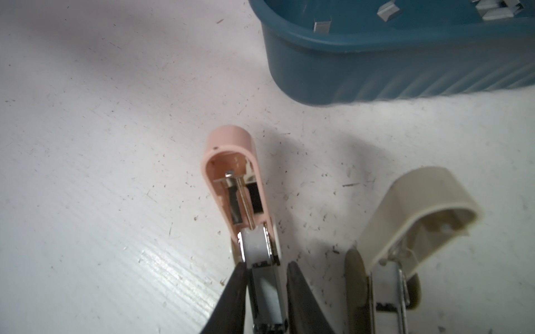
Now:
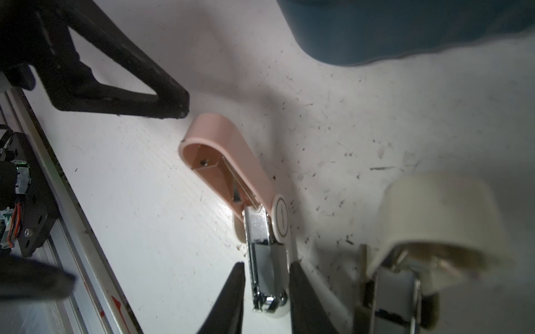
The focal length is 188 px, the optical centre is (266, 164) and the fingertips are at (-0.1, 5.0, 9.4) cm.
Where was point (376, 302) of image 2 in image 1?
[374, 296]
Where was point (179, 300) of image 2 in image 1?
out of view
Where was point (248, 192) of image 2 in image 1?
[250, 208]
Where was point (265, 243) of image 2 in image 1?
[263, 265]
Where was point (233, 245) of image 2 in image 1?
[216, 281]
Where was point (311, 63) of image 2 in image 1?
[285, 101]
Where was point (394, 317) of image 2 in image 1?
[387, 307]
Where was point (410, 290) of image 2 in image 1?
[396, 278]
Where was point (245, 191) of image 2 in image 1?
[246, 209]
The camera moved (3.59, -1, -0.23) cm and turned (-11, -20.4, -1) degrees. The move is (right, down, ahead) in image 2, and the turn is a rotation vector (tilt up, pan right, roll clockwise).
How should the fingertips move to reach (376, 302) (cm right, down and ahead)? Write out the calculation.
In image 1: (374, 296)
Lens distortion: small
Without the rotation = (374, 296) rotated by (11, 20.4, 1) degrees = (464, 282)
Disparity in x = 464 - 376 = 88 px
Pixels from centre = 464 - 266 = 198 px
Depth = (focal length * move right - pixels from centre * move ahead) / disparity = (188 * 3.59 - 198 * (-0.23)) / 88 = (674.92 - (-45.54)) / 88 = 720.46 / 88 = 8.2 cm
Right of the camera ≈ 4.8 cm
Down from the camera ≈ 5.7 cm
From the fingertips = (right, down, depth) - fingertips = (4.8, 5.7, 8.2) - (-0.1, 5.0, 9.4) = (4.9, 0.7, -1.2) cm
Between the fingers? maybe
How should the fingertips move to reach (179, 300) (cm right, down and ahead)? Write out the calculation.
In image 1: out of view, so can't triangulate
Estimated depth ≈ 14.7 cm
Right of the camera ≈ -6.9 cm
Down from the camera ≈ 10.0 cm
From the fingertips = (right, down, depth) - fingertips = (-6.9, 10.0, 14.7) - (-0.1, 5.0, 9.4) = (-6.8, 5.0, 5.3) cm
Between the fingers? no
